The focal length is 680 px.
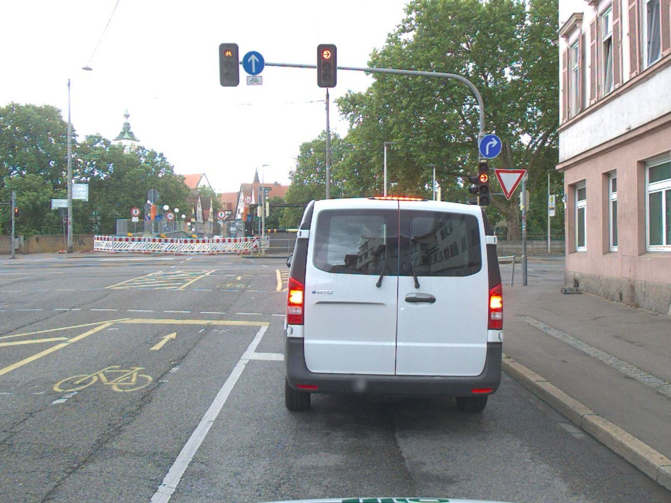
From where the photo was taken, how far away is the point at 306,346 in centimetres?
542

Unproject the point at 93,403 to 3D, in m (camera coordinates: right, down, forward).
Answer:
(-2.25, 1.35, 6.39)

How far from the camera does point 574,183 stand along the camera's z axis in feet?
60.3

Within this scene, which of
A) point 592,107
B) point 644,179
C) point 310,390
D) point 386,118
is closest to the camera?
point 310,390

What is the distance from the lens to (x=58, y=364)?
8262 millimetres

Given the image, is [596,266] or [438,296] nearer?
[438,296]

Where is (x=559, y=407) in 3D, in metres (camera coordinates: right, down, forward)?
(2.13, 1.41, 6.37)

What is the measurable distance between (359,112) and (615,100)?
33.1m

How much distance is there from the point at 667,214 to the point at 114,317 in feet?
34.9

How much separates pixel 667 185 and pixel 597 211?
3.55 meters

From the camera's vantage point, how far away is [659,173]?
13.7 m

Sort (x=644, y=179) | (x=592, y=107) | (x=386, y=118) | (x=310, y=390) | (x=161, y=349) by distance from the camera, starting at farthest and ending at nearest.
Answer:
1. (x=386, y=118)
2. (x=592, y=107)
3. (x=644, y=179)
4. (x=161, y=349)
5. (x=310, y=390)

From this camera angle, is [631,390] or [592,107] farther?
[592,107]

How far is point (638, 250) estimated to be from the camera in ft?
45.9

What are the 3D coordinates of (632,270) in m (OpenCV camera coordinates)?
(6.36, 0.38, 14.29)

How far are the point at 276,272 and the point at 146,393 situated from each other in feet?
62.0

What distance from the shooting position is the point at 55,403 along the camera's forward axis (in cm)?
641

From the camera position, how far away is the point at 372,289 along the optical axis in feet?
17.8

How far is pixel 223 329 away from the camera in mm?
11213

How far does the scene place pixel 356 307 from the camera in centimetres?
540

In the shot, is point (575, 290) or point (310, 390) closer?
point (310, 390)

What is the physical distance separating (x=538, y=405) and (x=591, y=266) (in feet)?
37.5

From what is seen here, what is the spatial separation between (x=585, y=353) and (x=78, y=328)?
7.76 meters
